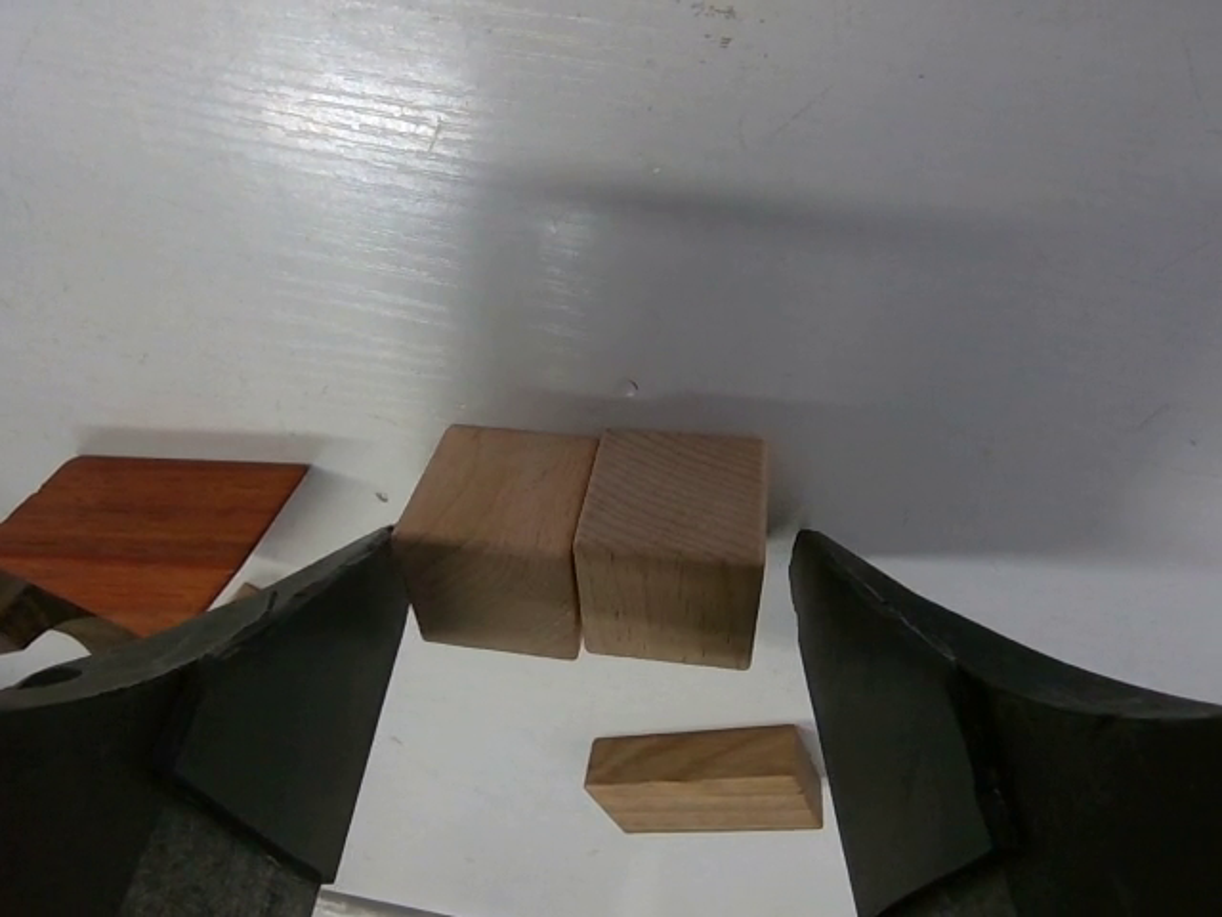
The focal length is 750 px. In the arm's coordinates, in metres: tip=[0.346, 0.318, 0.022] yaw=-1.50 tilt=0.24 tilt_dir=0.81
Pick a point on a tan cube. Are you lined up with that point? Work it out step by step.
Tan cube: pixel (485, 530)
Spot straight below the gripper: (599, 547)
Offset right in the picture ≈ -0.014 m
Offset up in the picture ≈ 0.022 m
Picture right, in the arm's axes = (cos(yaw), sin(yaw)) = (cos(-1.50), sin(-1.50)) = (0.071, -0.997)
Picture up, in the arm's axes = (-sin(yaw), cos(yaw)) = (0.997, 0.071)
Move = offset right × picture right + offset up × picture up = -0.014 × (0.071, -0.997) + 0.022 × (0.997, 0.071) = (0.021, 0.016) m
New position = tip + move = (0.346, 0.318) + (0.021, 0.016) = (0.367, 0.334) m
Length of the move = √(0.021² + 0.016²) = 0.026 m
Lined up (within 0.02 m)? 0.026 ≥ 0.02, so no
